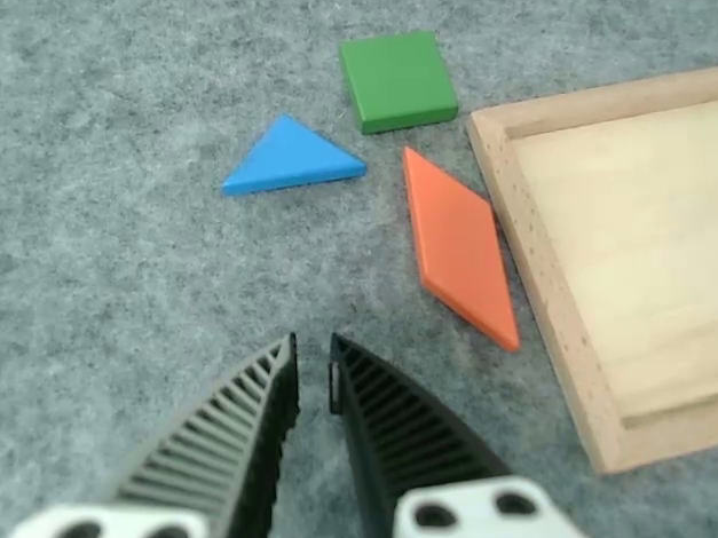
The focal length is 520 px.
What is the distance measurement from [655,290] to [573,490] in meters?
0.064

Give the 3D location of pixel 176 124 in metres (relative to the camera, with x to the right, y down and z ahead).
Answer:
(-0.061, -0.048, 0.173)

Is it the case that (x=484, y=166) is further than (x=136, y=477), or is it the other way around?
(x=484, y=166)

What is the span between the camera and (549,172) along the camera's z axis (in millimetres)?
172

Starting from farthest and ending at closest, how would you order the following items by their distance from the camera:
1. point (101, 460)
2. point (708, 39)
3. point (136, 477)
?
point (708, 39) > point (101, 460) > point (136, 477)

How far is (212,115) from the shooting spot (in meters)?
0.174

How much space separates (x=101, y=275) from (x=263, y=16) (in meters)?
0.112

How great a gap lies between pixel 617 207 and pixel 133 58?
17.3cm

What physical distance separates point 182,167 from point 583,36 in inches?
5.93

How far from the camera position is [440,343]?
154mm

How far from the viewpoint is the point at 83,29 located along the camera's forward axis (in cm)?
18.8

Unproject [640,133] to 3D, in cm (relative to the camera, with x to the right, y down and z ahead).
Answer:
(9.5, -4.6, 17.8)

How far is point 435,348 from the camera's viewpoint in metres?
0.154

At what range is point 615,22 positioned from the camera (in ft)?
0.641

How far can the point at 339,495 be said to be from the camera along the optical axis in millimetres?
142

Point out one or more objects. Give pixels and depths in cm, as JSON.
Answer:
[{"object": "blue triangle", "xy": [294, 157], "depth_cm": 16.3}, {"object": "orange parallelogram", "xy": [458, 248], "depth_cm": 15.5}]

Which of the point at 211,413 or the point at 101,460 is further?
the point at 101,460

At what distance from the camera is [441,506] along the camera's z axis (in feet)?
0.249
